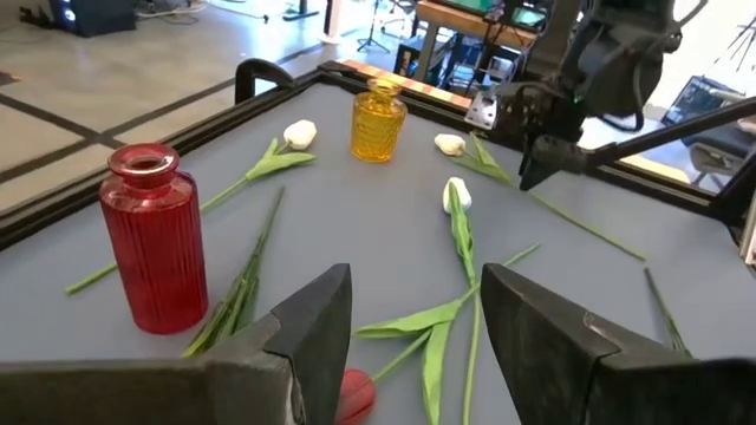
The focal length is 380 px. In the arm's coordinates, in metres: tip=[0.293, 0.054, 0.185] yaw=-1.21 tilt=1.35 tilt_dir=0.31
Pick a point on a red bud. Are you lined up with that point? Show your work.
Red bud: at (356, 396)
Where the gripper would land if it went straight down: below the picture
Error right in the picture ≈ 0.009 m
Error up in the picture ≈ 0.062 m
Picture right, in the arm's axes = (cos(yaw), sin(yaw)) = (cos(-1.21), sin(-1.21)) = (0.353, -0.936)
Picture up, in the arm's axes = (-sin(yaw), cos(yaw)) = (0.936, 0.353)
Move = error right · picture right + error up · picture up = 0.009 · (0.353, -0.936) + 0.062 · (0.936, 0.353) = (0.061, 0.013) m
Goal = tip + move = (0.293, 0.054) + (0.061, 0.013) = (0.354, 0.067) m
Distance to move = √(0.061² + 0.013²) = 0.062 m
Lined up (within 0.02 m)? 0.062 ≥ 0.02, so no
